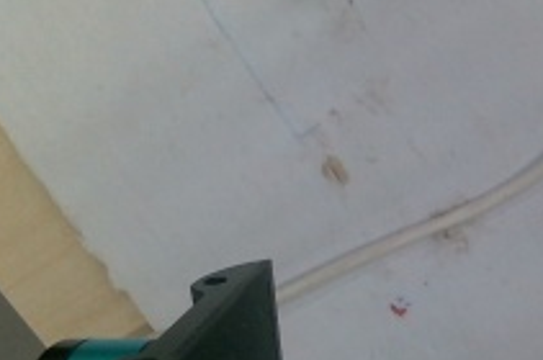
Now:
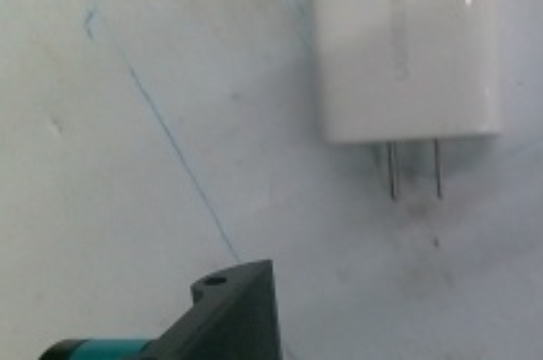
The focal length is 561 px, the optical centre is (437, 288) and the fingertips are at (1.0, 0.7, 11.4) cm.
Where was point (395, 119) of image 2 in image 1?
out of view
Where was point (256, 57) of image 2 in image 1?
out of view
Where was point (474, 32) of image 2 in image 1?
out of view
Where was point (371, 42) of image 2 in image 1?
out of view
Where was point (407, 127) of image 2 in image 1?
out of view
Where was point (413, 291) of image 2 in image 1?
[341, 38]
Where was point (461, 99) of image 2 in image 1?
out of view
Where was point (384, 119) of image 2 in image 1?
out of view
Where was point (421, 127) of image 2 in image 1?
out of view
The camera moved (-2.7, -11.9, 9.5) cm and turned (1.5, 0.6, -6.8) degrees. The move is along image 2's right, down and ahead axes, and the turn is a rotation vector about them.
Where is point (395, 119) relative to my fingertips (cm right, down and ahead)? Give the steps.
In image 1: out of view, so can't triangulate
Estimated depth ≈ 13.4 cm
Right of the camera = (x − centre x) × depth / focal length = (395 − 437) × 13.4 / 561 = -1.0 cm
Down from the camera = (y − centre y) × depth / focal length = (119 − 288) × 13.4 / 561 = -4.0 cm
Offset = (right, down, depth) − fingertips = (-1.0, -4.0, 13.4) − (1.0, 0.7, 11.4) = (-2.0, -4.7, 2.0) cm
If I closed now, would that point be between the fingertips? no
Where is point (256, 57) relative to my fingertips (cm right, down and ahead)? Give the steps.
In image 1: out of view, so can't triangulate
Estimated depth ≈ 16.3 cm
Right of the camera = (x − centre x) × depth / focal length = (256 − 437) × 16.3 / 561 = -5.3 cm
Down from the camera = (y − centre y) × depth / focal length = (57 − 288) × 16.3 / 561 = -6.7 cm
Offset = (right, down, depth) − fingertips = (-5.3, -6.7, 16.3) − (1.0, 0.7, 11.4) = (-6.3, -7.4, 4.9) cm
If I closed now, would that point be between the fingertips? no
